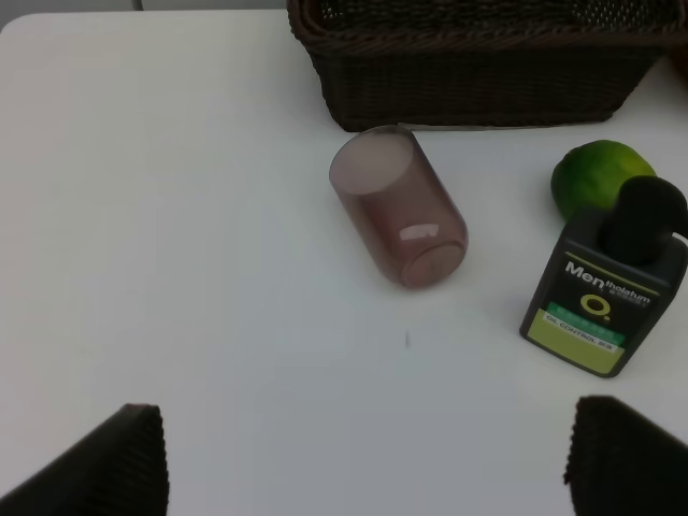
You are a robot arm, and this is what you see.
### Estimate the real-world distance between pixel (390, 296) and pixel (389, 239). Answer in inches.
The Euclidean distance from pixel (390, 296) to pixel (389, 239) measures 1.9 inches.

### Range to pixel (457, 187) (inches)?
The depth of pixel (457, 187) is 19.7 inches.

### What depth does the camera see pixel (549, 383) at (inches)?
In this image, the depth of pixel (549, 383) is roughly 15.9 inches.

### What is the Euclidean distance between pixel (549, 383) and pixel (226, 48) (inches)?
The 3D distance between pixel (549, 383) and pixel (226, 48) comes to 15.8 inches.

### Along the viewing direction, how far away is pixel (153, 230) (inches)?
The range from the camera to pixel (153, 230) is 18.5 inches.

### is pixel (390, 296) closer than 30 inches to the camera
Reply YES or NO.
YES

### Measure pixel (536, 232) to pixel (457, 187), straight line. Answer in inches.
The direct distance between pixel (536, 232) and pixel (457, 187) works out to 2.7 inches.

